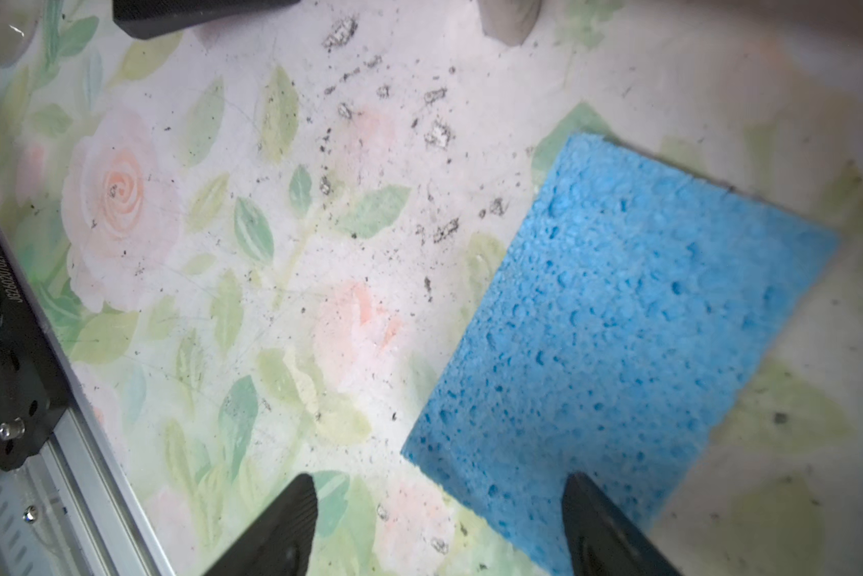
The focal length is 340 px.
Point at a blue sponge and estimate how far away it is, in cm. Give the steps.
Location: (651, 279)
Opposite edges: (486, 519), (709, 183)
Apparent span = sqrt((709 - 486)^2 + (519 - 183)^2) = 403 px
True span: about 11.9 cm
Distance = focal length * true span / apparent span = 340 * 11.9 / 403 = 10.0 cm
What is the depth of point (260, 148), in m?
0.169
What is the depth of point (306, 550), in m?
0.085
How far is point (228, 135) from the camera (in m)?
0.177
